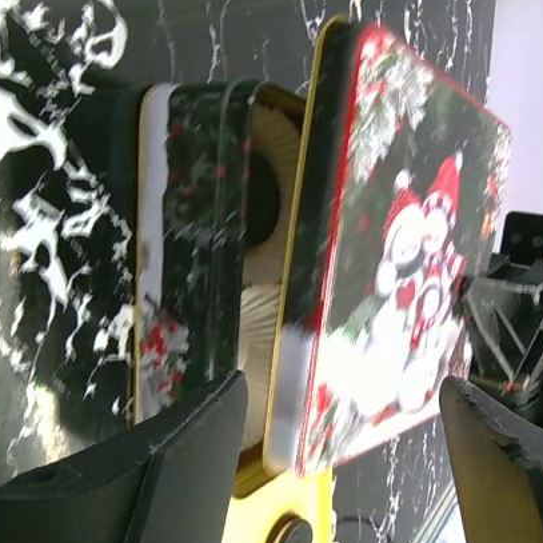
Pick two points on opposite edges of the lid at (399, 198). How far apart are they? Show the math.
Real span ≈ 16.4 cm
Endpoints: (368, 450), (417, 55)
Apparent span = sqrt((417 - 368)^2 + (450 - 55)^2) = 398 px
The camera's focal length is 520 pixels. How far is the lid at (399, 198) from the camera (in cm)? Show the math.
Depth = focal length * real span / apparent span = 520 * 16.4 / 398 = 21.4 cm
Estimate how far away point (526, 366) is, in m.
0.34
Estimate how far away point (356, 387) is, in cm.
21.4
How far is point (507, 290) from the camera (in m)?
0.32
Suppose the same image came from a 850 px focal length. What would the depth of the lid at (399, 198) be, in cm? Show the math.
Depth = focal length * real span / apparent span = 850 * 16.4 / 398 = 35.0 cm
